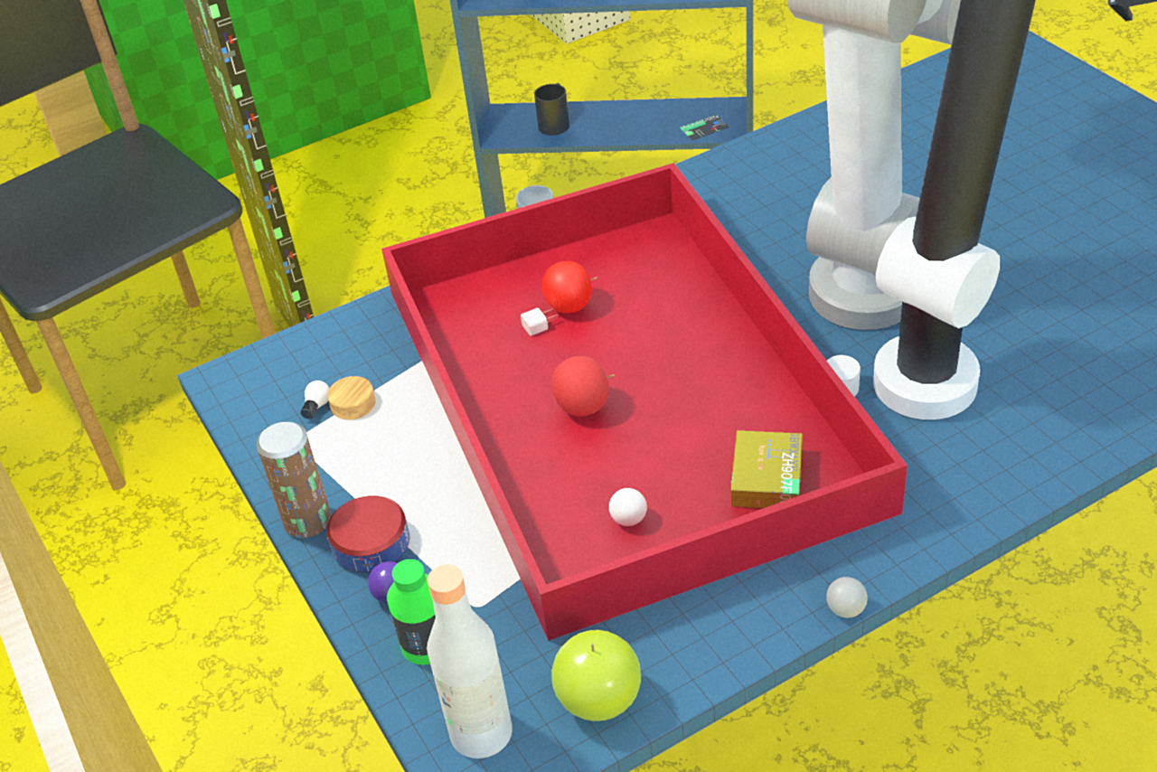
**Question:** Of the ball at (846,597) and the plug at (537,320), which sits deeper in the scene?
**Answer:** The plug.

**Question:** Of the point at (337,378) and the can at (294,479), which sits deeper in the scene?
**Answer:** The point at (337,378).

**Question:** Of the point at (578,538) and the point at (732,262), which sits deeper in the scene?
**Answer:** The point at (732,262).

